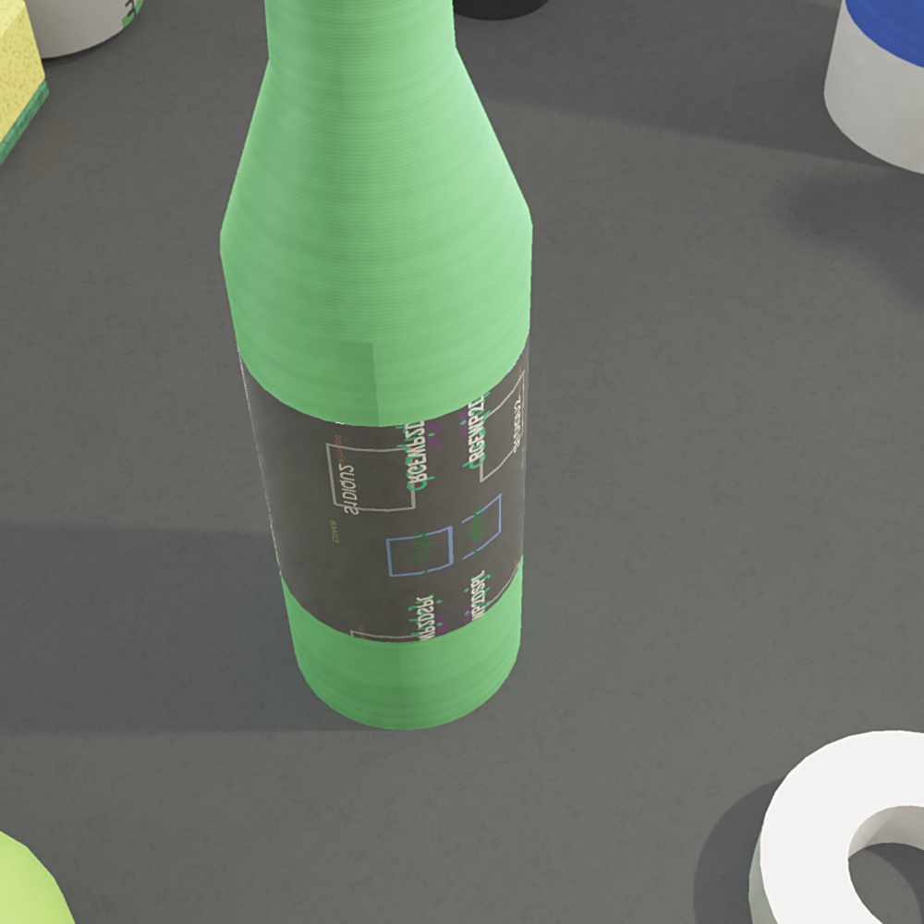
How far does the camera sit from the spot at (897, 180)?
50.2 centimetres

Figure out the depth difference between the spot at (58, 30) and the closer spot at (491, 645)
18.5 centimetres

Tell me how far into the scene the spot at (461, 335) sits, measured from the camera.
26.7 centimetres

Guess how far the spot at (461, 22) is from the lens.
56.8 centimetres

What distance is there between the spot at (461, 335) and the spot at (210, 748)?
14.9 centimetres

